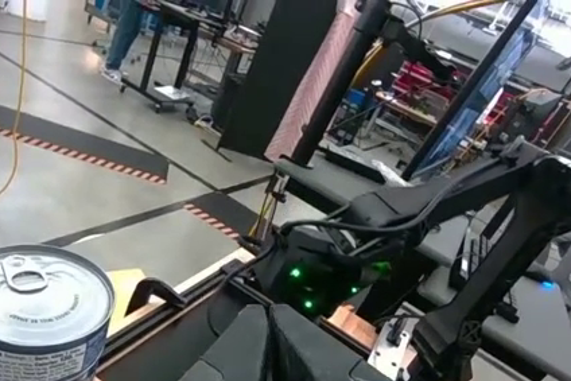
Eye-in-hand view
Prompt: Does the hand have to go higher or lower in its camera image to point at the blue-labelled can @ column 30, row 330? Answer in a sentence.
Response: In the gripper's camera frame, the direction toward the blue-labelled can @ column 30, row 330 is down.

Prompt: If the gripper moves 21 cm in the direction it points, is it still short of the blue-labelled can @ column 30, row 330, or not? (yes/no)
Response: no

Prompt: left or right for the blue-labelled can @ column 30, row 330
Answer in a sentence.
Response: Aligning the TCP with the blue-labelled can @ column 30, row 330 requires a shift to the left.

